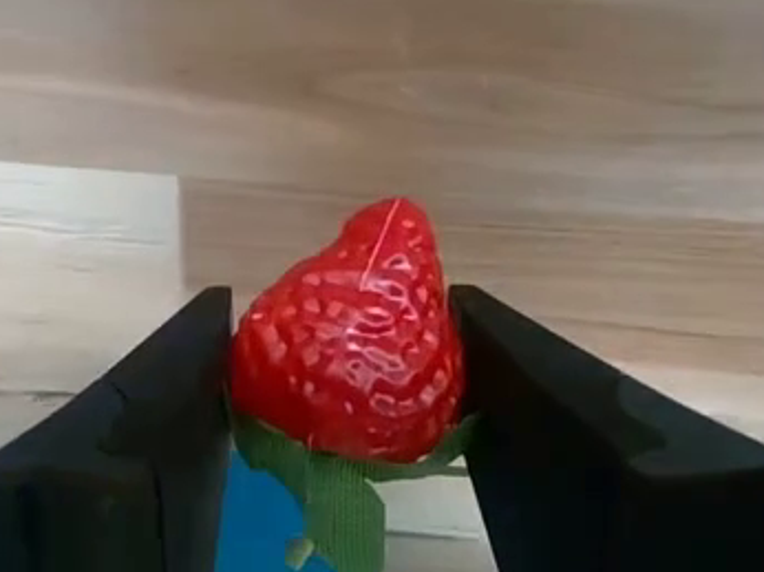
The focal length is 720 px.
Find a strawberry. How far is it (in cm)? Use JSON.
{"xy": [347, 350], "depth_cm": 8.5}
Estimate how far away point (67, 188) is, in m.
0.14
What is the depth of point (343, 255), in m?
0.09
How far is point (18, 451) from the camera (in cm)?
6.1
